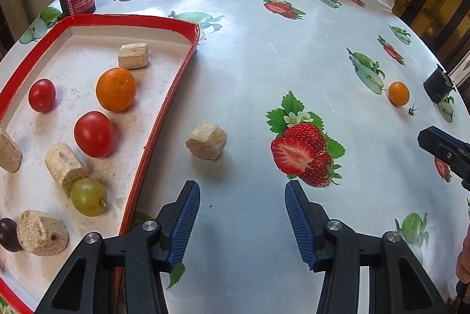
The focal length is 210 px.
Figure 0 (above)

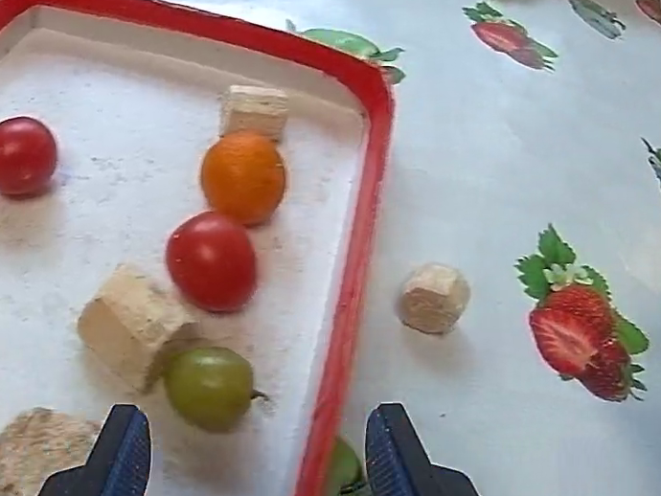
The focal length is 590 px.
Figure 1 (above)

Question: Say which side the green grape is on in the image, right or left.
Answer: left

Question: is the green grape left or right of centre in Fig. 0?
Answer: left

